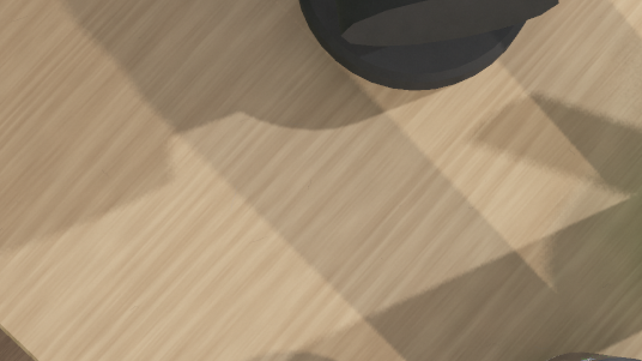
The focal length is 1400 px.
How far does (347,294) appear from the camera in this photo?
772mm

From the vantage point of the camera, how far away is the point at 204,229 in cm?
77.6

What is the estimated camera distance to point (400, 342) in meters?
0.769

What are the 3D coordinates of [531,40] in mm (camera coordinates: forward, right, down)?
(785, 118, -79)

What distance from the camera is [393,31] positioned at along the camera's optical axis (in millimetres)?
660

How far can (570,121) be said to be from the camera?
2.560 ft

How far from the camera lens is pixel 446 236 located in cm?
77.5

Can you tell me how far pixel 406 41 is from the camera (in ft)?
2.261

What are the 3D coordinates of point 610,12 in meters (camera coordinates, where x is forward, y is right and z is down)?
(0.786, 0.163, -0.094)

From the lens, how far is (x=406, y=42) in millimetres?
692

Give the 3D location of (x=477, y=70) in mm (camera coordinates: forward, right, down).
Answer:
(760, 85, -60)

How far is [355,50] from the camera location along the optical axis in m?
0.750
